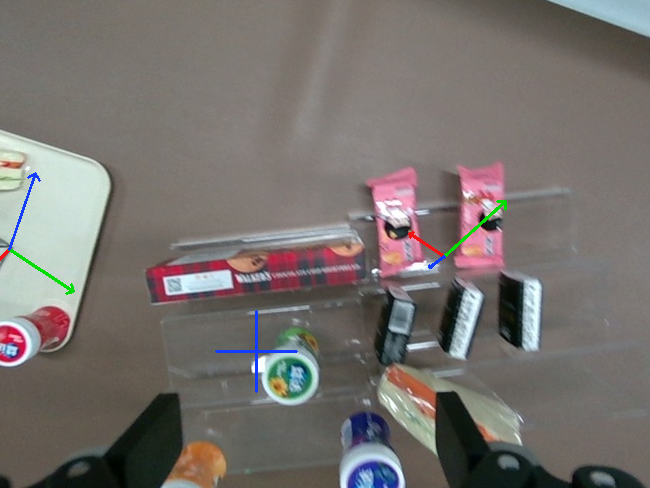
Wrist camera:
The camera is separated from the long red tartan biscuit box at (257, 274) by 18.5 in.
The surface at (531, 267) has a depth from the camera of 22.8 in.
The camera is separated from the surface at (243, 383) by 22.7 in.
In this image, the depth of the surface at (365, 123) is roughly 22.3 in.
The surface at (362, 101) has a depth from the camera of 22.2 in.
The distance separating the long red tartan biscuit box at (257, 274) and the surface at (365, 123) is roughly 9.7 in.
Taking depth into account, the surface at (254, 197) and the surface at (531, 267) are 15.1 in apart.
